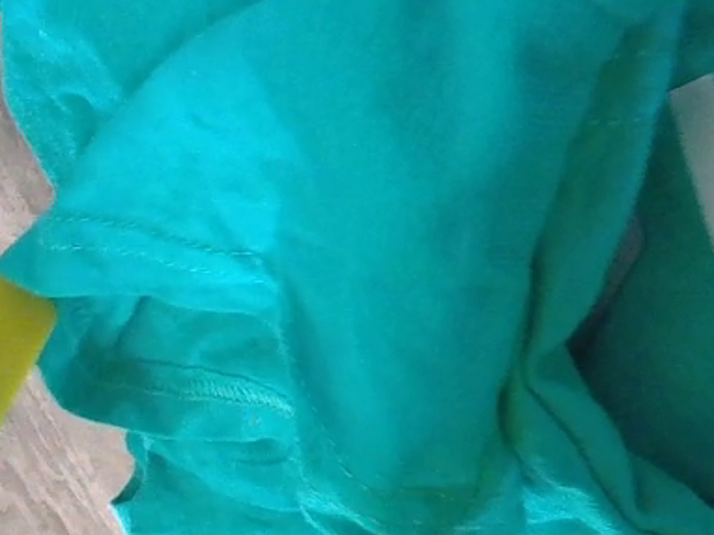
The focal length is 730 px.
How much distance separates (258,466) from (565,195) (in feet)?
0.39

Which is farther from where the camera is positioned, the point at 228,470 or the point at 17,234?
the point at 17,234

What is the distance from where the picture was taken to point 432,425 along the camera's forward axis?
9.2 centimetres

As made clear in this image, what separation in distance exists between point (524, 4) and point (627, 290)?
0.133 feet

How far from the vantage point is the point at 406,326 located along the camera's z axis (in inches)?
3.62

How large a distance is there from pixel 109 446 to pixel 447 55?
23.5 cm

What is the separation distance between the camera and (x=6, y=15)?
16.2cm

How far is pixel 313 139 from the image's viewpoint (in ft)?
0.32

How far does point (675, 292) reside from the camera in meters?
0.09

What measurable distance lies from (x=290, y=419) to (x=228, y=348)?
0.82 inches

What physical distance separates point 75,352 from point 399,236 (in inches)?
5.06

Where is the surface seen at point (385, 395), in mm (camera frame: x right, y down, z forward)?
(4, 17, 95)

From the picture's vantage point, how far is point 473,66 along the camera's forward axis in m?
0.08

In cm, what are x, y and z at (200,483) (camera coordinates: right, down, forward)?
(-4.4, 6.1, 20.5)

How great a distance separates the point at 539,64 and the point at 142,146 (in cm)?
7.4

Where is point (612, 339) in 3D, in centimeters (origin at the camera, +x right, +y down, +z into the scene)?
(3.6, 1.0, 10.0)

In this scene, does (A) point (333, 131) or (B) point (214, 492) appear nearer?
(A) point (333, 131)

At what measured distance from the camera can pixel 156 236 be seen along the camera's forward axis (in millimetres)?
141

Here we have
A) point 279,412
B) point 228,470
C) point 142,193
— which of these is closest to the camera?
point 142,193

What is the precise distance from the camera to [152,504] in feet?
0.72

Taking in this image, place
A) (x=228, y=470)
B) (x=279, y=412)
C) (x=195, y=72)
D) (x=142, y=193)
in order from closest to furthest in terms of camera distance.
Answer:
1. (x=195, y=72)
2. (x=142, y=193)
3. (x=279, y=412)
4. (x=228, y=470)

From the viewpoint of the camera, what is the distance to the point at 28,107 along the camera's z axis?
0.18 meters

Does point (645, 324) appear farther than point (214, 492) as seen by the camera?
No
